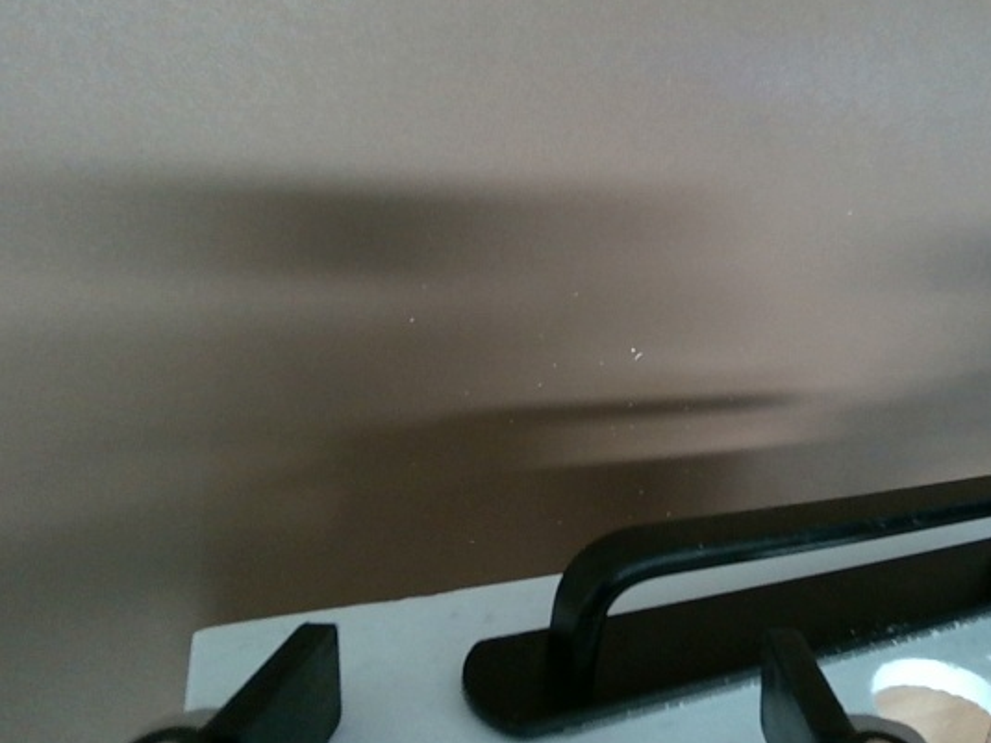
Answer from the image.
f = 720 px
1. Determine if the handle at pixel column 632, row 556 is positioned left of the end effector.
No
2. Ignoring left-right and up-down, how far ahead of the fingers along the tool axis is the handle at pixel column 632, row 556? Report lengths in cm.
1.2 centimetres
